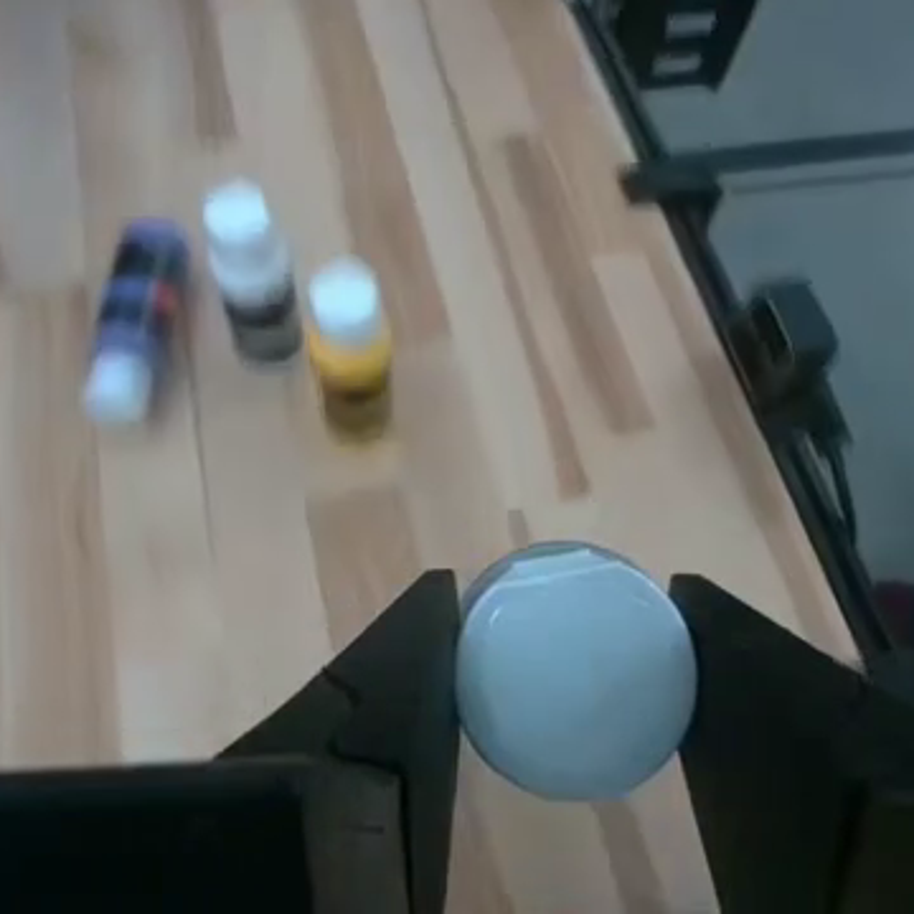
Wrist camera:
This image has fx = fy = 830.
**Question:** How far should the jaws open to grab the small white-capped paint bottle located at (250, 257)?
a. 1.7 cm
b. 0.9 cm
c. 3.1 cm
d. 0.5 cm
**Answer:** c

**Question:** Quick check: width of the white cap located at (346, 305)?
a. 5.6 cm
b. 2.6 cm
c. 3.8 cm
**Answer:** b

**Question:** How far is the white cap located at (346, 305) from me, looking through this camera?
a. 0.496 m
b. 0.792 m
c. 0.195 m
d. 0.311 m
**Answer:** d

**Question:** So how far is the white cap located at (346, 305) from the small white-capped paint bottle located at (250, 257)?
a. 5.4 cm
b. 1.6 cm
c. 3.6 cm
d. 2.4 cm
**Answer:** a

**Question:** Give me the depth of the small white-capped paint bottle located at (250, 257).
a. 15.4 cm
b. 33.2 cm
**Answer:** b

